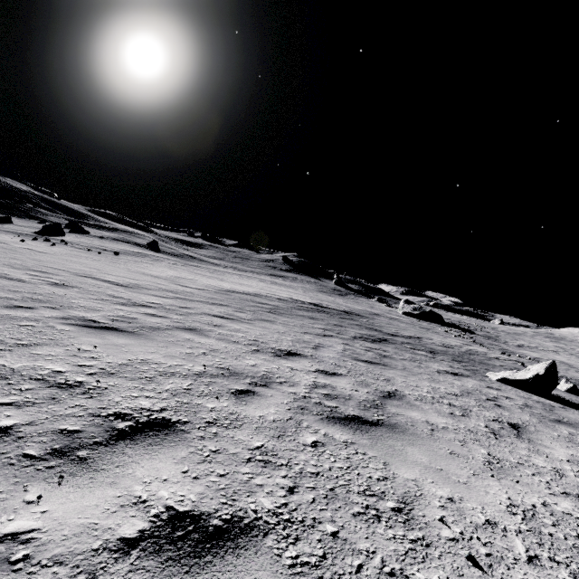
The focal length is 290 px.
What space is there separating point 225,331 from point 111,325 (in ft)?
7.94

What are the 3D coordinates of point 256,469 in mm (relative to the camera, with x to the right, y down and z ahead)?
(-243, 1321, 2129)

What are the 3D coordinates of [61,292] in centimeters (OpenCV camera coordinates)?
(-517, 7, 655)

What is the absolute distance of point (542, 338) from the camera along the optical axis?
53.6 metres

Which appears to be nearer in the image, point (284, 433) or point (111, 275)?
point (284, 433)

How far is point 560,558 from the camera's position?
1969 millimetres

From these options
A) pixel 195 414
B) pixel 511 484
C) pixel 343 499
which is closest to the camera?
pixel 343 499

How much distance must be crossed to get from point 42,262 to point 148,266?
9578 millimetres

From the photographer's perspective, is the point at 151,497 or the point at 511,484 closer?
the point at 151,497

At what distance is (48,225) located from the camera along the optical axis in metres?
28.5

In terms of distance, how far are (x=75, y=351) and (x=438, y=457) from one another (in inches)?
169

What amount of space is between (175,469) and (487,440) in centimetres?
415

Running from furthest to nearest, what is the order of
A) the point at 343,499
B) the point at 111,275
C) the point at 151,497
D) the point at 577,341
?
the point at 577,341 > the point at 111,275 > the point at 343,499 > the point at 151,497

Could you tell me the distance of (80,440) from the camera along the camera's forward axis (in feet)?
6.46

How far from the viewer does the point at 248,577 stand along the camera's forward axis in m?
1.32

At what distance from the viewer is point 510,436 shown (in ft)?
14.5

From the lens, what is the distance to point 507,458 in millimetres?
3529

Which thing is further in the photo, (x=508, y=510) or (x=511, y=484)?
(x=511, y=484)

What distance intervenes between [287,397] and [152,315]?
14.2 feet

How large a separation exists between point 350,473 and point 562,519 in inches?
73.7

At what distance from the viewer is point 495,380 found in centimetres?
960

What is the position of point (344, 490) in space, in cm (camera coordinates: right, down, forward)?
(40, 148, 213)

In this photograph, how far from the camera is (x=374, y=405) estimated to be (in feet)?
13.9
